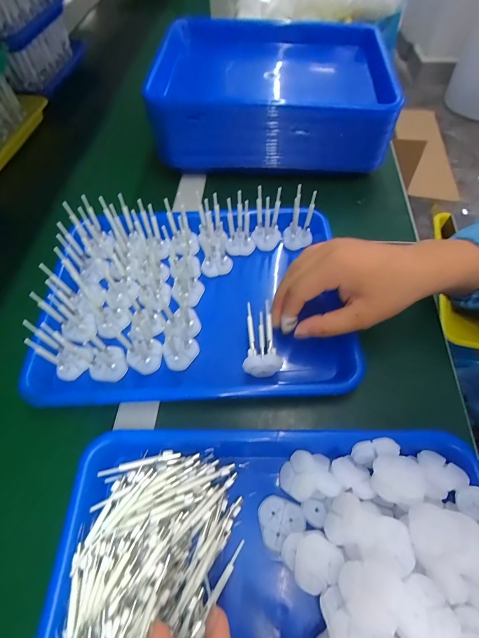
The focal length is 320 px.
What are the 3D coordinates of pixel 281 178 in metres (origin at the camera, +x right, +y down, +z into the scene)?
(0.064, -0.212, 0.476)

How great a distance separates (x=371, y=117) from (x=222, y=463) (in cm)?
43.0

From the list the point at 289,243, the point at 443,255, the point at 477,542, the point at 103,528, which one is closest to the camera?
the point at 477,542

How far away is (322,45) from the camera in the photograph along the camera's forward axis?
510 millimetres

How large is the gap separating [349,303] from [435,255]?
0.280ft

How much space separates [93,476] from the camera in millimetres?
268

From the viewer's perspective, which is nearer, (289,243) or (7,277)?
(289,243)

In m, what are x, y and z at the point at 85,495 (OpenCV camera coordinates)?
(-0.127, 0.146, 0.260)

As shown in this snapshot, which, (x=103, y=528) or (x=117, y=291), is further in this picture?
(x=117, y=291)

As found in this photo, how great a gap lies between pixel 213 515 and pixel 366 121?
18.35 inches

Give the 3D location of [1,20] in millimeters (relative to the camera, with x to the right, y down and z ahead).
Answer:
(-399, -500, 528)

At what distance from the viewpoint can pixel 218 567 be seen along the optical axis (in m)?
0.244

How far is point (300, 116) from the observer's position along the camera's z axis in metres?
0.395

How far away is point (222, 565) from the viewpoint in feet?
0.804

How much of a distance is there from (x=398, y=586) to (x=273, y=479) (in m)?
0.106

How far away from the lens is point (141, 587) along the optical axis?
229mm

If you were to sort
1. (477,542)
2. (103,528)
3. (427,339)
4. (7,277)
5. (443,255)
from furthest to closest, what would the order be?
(7,277), (427,339), (443,255), (103,528), (477,542)

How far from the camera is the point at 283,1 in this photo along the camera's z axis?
618mm

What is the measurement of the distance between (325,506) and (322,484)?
0.024m

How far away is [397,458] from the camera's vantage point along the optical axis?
258 mm

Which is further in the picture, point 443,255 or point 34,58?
point 34,58

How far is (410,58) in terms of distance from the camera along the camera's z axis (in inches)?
78.36

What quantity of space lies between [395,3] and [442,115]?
142.6 cm
